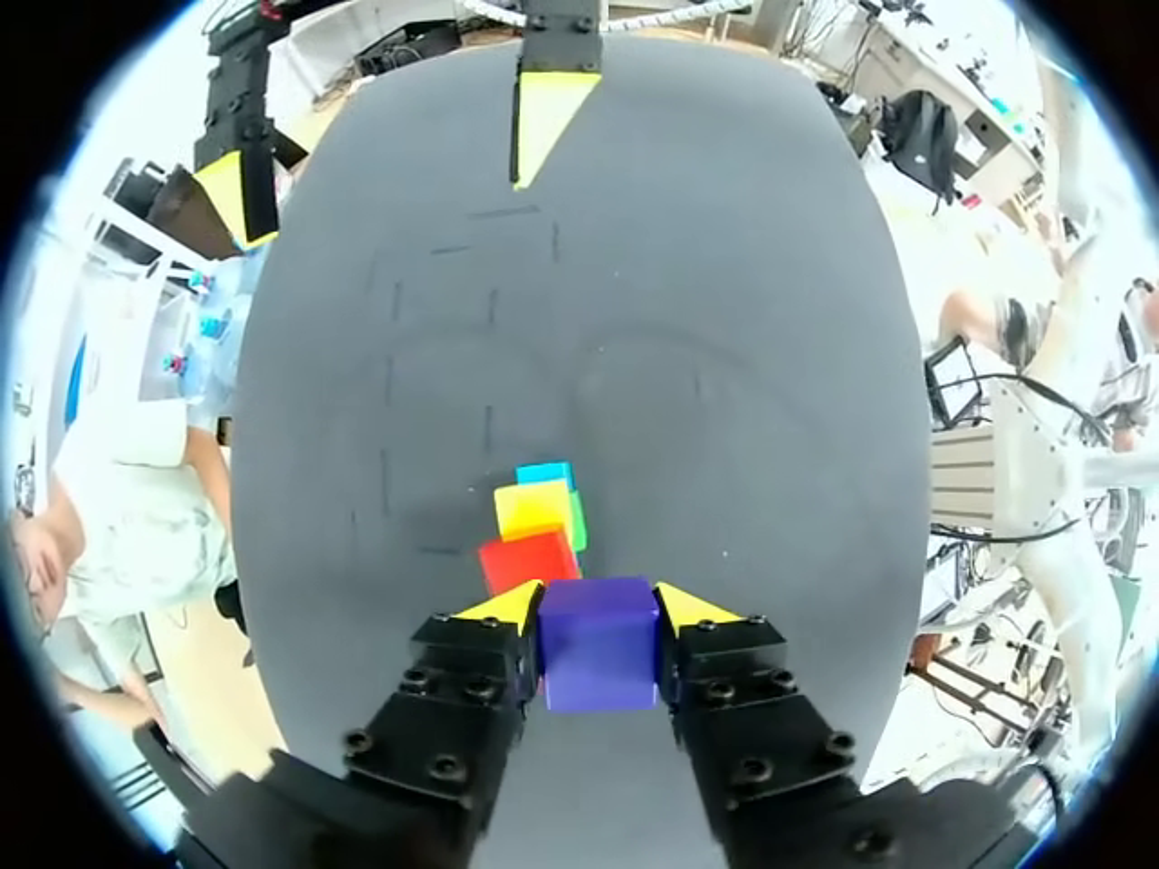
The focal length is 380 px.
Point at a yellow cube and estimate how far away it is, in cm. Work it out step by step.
Position in the image: (533, 507)
Edges: (498, 519), (570, 511)
Size in the image = √((570 − 498)² + (519 − 511)²) = 72 px
Actual size ≈ 3.3 cm
Depth = focal length × actual size ÷ size in the image = 380 × 3.3 ÷ 72 = 17.4 cm
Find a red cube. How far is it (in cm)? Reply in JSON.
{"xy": [540, 556], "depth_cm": 13.4}
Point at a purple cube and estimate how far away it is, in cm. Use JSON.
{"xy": [598, 623], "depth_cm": 8.9}
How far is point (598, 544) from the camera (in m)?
0.249
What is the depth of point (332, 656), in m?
0.239
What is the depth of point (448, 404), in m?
0.257
